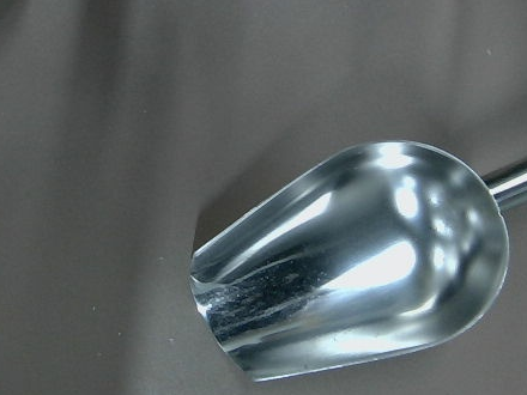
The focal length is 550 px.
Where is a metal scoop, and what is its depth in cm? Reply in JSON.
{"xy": [356, 255], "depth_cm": 26.7}
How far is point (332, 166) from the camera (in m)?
0.255
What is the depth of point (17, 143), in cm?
29.0
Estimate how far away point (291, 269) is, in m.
0.270
